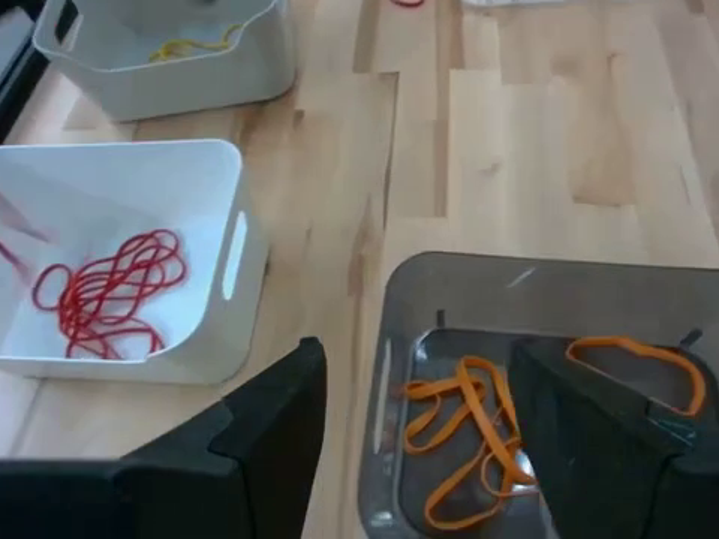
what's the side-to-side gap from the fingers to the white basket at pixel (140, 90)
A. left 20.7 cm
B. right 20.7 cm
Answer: A. left 20.7 cm
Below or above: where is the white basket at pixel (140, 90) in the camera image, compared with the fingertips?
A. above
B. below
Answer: A. above
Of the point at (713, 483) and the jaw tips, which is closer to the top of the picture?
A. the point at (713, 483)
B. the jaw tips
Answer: B. the jaw tips
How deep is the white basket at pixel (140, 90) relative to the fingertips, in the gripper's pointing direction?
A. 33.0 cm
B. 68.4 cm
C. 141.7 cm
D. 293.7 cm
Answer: A. 33.0 cm
